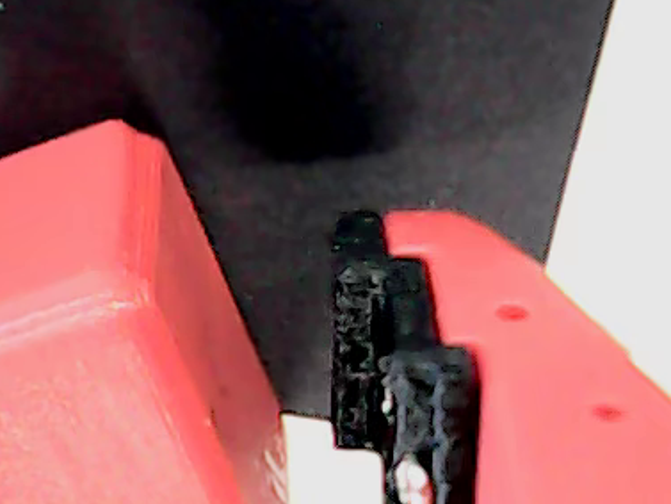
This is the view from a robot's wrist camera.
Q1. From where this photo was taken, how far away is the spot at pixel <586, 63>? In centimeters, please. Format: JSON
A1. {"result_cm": 9.3}

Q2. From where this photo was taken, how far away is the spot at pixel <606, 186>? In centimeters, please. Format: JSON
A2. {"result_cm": 9.8}

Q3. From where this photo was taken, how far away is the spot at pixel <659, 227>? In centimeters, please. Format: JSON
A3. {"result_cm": 9.9}

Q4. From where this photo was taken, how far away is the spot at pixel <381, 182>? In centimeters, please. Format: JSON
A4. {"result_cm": 9.6}

